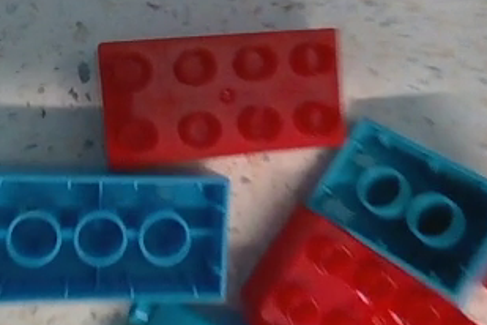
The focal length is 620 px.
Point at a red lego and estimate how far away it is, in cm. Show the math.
Pixel: (186, 98)
Edges: (104, 106), (338, 85)
Apparent span = √((338 - 104)² + (106 - 85)²) = 235 px
Real span ≈ 6.1 cm
Distance = focal length × real span / apparent span = 620 × 6.1 / 235 = 16.1 cm
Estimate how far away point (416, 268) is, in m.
0.167
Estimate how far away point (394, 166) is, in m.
0.176
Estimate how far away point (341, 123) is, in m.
0.164
